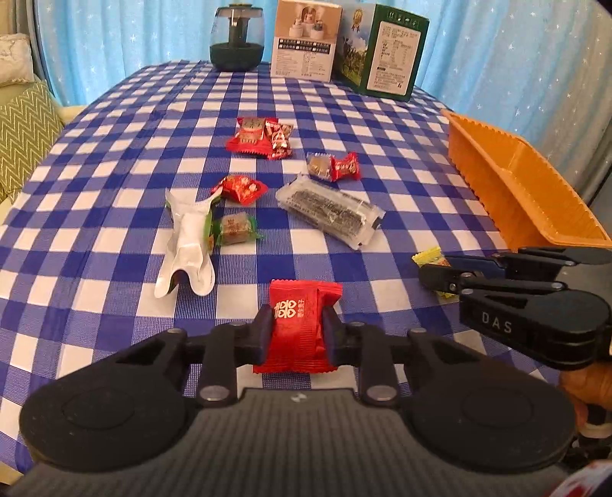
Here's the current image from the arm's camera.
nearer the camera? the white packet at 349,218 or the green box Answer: the white packet
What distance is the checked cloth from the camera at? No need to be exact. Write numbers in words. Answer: twenty centimetres
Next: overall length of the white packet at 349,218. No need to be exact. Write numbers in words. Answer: eight centimetres
